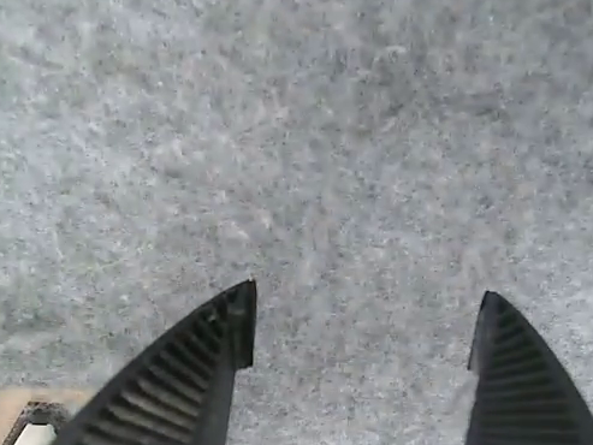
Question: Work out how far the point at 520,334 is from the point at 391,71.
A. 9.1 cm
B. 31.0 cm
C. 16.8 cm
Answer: A. 9.1 cm

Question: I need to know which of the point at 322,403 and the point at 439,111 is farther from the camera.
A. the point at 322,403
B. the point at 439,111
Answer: A. the point at 322,403

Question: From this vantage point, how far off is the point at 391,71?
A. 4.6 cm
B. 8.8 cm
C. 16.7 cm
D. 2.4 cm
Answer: C. 16.7 cm

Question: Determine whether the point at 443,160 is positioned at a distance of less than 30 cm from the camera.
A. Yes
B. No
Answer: A. Yes

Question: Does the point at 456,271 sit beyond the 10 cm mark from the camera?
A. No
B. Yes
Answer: B. Yes

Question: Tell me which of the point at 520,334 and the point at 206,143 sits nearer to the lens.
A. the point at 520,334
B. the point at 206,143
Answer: A. the point at 520,334

